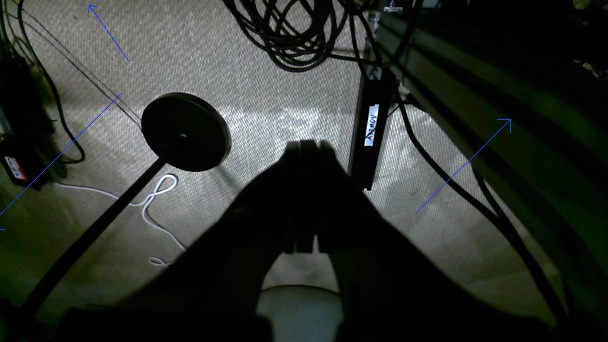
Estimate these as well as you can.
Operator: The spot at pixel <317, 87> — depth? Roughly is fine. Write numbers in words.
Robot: Eleven inches.
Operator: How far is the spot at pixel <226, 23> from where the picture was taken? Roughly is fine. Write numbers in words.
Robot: Ten inches.
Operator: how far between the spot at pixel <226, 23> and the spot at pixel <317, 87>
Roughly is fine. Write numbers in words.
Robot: Four inches.
